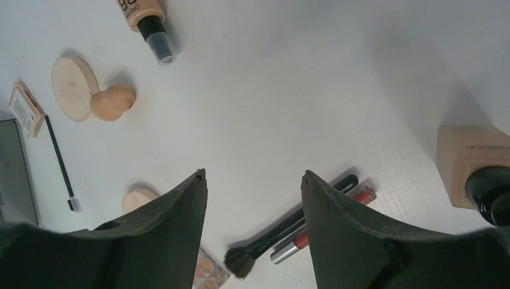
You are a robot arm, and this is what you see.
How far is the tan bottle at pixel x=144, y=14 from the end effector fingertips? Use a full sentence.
Right now, the tan bottle at pixel x=144, y=14 is 197 mm from the gripper tips.

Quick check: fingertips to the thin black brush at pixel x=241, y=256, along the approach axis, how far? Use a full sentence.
Moving straight along its axis, the tool tip reaches the level of the thin black brush at pixel x=241, y=256 after 5 mm.

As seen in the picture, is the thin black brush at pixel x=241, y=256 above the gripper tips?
No.

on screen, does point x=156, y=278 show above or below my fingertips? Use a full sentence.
In the camera image, point x=156, y=278 is below the fingertips.

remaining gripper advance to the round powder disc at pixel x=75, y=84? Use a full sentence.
Projected onto the approach axis, the distance from the fingertips to the round powder disc at pixel x=75, y=84 comes to 202 mm.

